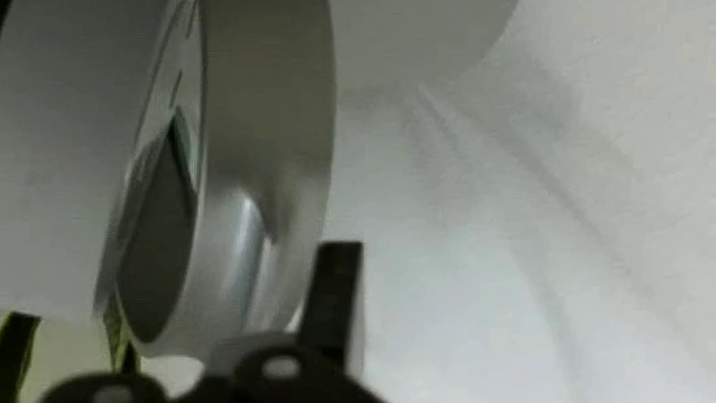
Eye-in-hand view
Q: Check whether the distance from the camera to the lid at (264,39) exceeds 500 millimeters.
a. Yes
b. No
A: b. No
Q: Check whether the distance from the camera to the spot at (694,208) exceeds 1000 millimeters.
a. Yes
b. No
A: b. No
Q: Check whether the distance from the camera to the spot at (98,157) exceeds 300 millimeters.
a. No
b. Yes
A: a. No
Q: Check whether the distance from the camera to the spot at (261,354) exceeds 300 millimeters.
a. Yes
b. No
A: b. No
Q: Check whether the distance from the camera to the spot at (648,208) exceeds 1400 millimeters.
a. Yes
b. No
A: b. No
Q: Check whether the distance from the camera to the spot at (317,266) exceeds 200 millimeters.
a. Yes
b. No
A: b. No
